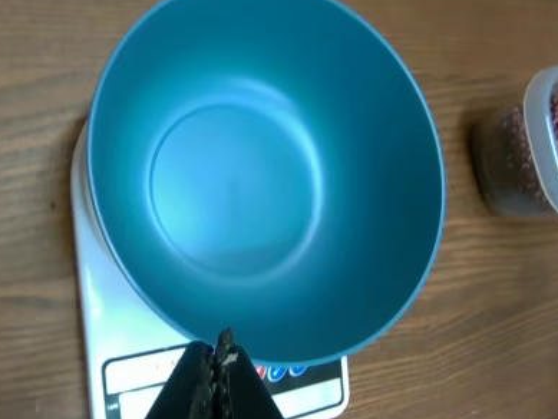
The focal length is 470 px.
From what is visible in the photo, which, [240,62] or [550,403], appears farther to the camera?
[550,403]

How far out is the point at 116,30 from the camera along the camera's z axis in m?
0.274

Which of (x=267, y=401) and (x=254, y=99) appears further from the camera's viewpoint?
(x=254, y=99)

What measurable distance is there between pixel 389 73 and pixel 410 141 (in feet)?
0.115

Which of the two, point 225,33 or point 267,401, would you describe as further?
point 225,33

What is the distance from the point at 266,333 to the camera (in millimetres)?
210

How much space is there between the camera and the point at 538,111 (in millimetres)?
333

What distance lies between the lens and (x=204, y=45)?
0.731 feet

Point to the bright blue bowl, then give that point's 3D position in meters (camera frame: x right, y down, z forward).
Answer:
(261, 177), at (-0.010, -0.018, 0.258)

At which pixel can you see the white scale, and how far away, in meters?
(119, 380), 0.227 meters

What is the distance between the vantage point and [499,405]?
37.2 cm

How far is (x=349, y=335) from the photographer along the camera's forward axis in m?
0.206

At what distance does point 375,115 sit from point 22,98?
0.630ft

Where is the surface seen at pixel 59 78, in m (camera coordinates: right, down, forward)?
(-0.126, -0.076, 0.253)

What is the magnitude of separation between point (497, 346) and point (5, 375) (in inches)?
13.52

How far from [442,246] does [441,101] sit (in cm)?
11.8

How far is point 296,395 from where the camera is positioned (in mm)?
276

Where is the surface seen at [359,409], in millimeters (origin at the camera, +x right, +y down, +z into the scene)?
(51, 130, 314)

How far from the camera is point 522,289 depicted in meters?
0.403
